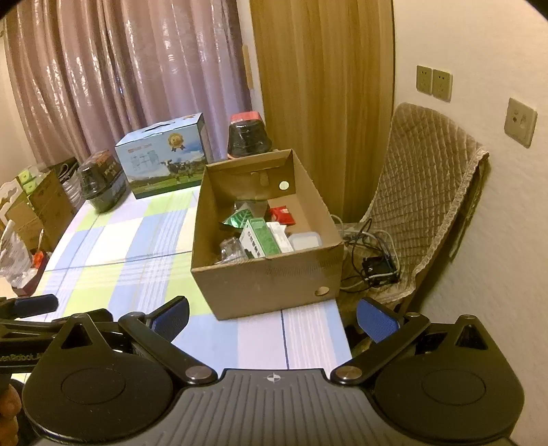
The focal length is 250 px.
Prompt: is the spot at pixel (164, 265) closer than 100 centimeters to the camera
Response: yes

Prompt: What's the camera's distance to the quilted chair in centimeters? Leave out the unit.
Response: 68.9

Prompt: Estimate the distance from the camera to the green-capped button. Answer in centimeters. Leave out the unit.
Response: no green-capped button in this image

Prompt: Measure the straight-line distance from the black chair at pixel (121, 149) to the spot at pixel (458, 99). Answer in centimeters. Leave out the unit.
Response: no black chair in this image

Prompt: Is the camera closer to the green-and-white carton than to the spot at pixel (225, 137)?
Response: yes

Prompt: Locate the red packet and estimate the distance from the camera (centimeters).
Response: (283, 214), 58.4 centimeters

